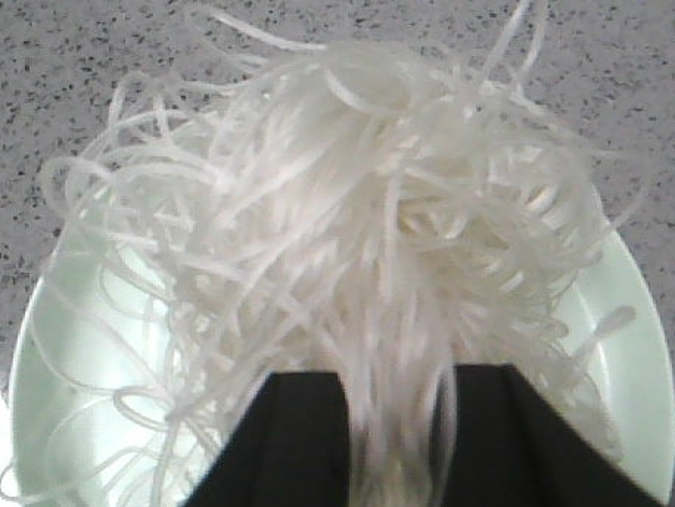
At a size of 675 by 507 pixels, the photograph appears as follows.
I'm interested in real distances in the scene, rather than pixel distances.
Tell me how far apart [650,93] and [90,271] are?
0.209 m

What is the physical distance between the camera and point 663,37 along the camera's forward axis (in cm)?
28.0

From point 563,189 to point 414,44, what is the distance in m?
0.114

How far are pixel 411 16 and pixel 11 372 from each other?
0.594ft

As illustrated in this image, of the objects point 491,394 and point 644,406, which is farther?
point 644,406

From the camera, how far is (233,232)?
138mm

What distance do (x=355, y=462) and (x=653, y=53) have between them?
0.768 feet

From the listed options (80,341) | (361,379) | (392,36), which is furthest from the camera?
(392,36)

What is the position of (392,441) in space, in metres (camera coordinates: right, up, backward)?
(0.008, -0.028, -0.108)

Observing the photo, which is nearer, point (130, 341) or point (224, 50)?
point (130, 341)

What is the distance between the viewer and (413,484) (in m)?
0.109

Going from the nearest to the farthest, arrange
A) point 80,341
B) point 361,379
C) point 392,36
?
point 361,379 < point 80,341 < point 392,36

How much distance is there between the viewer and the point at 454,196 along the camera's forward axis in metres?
0.142

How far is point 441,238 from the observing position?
13.9 centimetres

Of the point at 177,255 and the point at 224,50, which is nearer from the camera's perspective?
the point at 177,255

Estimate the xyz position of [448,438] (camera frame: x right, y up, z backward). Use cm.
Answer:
(1.4, -2.4, -9.5)

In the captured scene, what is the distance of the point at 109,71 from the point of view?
0.251 meters

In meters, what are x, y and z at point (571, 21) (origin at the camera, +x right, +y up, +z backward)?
(0.091, 0.091, -0.278)

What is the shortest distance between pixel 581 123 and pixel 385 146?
0.150 meters

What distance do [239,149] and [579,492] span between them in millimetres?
95

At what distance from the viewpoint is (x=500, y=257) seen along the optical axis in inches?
5.83

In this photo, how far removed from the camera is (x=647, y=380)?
216 millimetres

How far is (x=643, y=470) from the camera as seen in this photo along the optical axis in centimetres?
20.7
